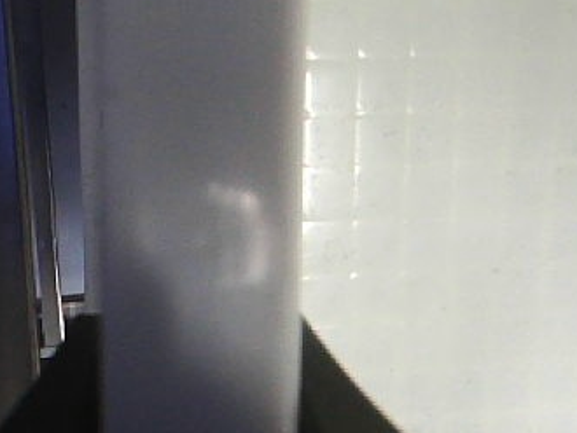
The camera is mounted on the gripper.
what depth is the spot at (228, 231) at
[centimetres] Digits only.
7.5
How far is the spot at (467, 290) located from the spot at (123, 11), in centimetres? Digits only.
25.2
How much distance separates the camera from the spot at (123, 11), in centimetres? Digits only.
7.2
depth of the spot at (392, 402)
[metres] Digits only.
0.309
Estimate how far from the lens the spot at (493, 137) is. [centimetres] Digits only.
30.2
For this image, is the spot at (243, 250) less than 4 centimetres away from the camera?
no
